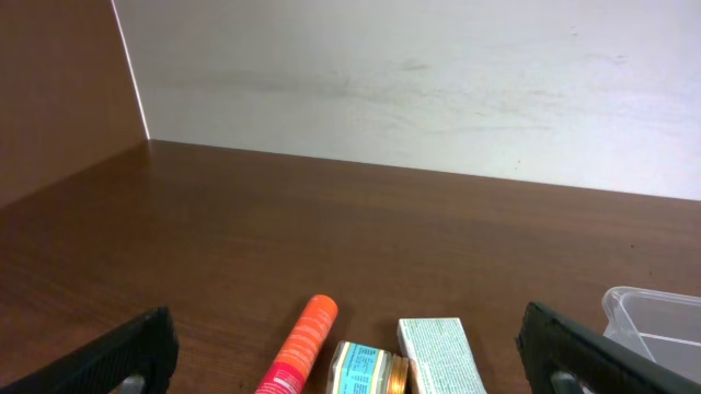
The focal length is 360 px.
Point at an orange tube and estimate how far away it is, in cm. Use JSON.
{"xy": [290, 368], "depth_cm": 24.7}
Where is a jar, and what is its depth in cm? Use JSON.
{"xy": [368, 371], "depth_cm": 23.8}
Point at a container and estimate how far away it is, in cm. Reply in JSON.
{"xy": [653, 316], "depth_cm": 27.7}
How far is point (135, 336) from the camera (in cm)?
7.8
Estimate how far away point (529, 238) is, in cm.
45.1
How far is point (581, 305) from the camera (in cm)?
34.8
